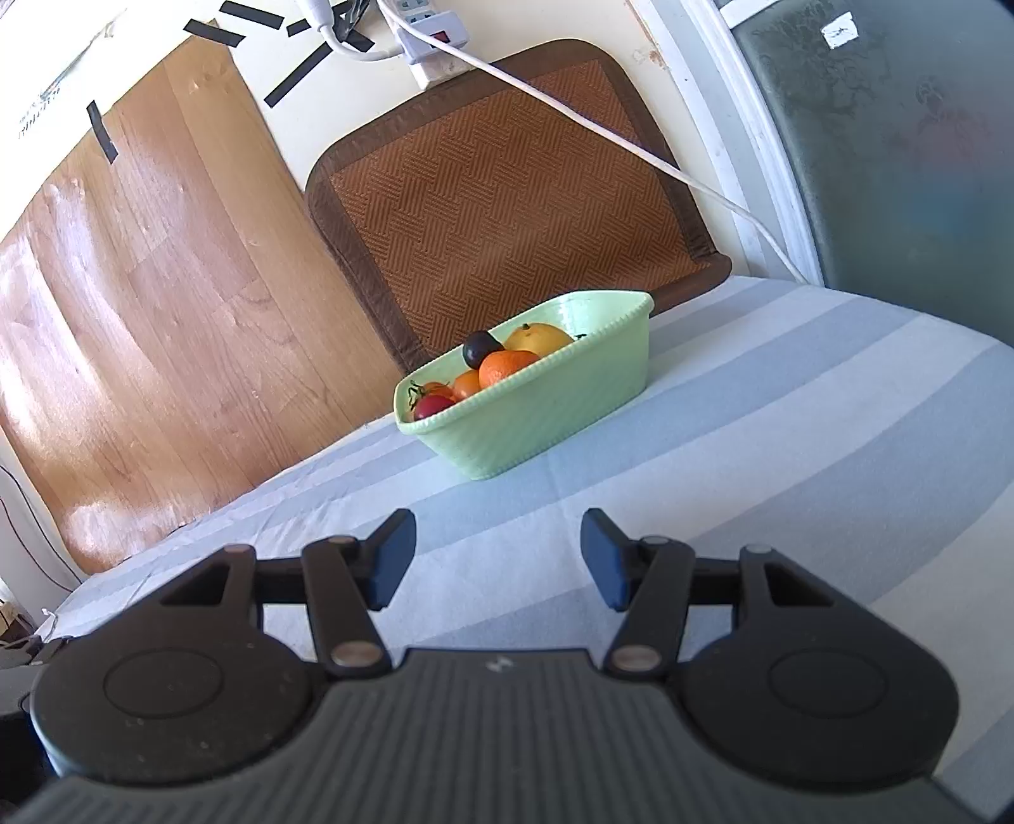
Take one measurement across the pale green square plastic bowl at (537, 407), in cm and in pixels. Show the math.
Real span ≈ 14.8 cm
Edge pixels: (422, 440), (648, 320)
Span in the image = √((648 - 422)² + (440 - 320)²) = 256 px
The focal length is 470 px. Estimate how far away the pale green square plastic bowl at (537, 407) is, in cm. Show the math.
Distance from the camera = focal length · real span / span in the image = 470 · 14.8 / 256 = 27.2 cm
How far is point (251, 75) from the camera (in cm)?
40.6
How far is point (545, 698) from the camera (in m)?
0.049
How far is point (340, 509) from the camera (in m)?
0.349
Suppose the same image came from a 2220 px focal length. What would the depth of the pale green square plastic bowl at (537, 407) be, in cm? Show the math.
Distance from the camera = focal length · real span / span in the image = 2220 · 14.8 / 256 = 128.3 cm
